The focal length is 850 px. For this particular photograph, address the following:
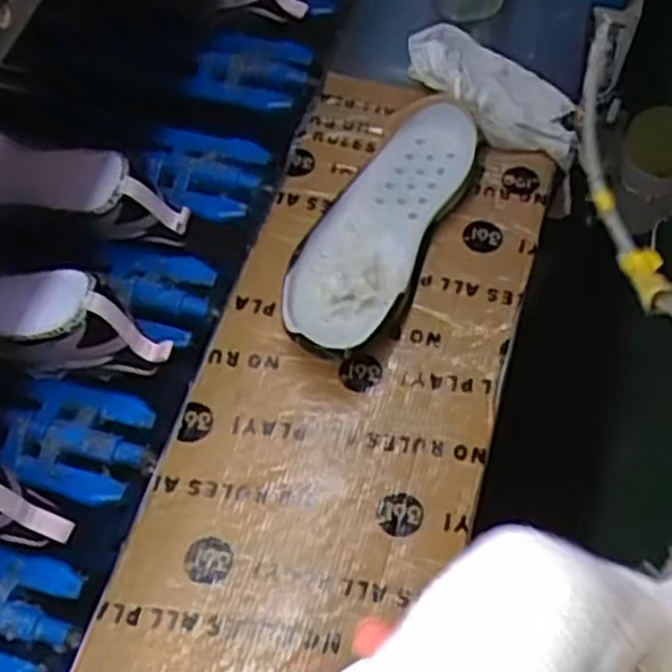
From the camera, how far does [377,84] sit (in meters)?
0.794

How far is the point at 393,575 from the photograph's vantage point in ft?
1.962

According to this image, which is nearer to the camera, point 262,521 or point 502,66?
point 262,521

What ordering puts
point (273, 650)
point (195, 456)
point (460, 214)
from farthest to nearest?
point (460, 214) > point (195, 456) > point (273, 650)

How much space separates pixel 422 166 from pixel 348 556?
0.337 meters

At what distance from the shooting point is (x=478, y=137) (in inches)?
29.39

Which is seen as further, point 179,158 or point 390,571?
point 179,158

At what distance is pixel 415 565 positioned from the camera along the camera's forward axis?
60.1 centimetres

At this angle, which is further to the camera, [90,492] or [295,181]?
[295,181]

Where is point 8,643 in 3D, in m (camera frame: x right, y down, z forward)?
(-0.234, 0.220, 0.615)

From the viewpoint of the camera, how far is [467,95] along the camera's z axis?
2.455ft

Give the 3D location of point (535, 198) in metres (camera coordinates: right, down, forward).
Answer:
(0.176, -0.121, 0.743)

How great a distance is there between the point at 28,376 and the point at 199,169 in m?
0.246

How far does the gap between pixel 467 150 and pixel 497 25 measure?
17.9 cm

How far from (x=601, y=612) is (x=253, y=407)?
48.5 cm

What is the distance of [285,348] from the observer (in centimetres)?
67.4

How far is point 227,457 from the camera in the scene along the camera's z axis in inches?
25.01

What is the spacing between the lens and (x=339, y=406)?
658 mm

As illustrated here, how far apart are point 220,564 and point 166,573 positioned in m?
0.037

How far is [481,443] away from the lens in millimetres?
644

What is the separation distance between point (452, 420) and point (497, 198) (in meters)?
0.217

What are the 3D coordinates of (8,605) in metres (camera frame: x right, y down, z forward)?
(-0.232, 0.191, 0.609)

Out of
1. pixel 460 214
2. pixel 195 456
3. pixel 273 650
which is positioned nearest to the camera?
pixel 273 650
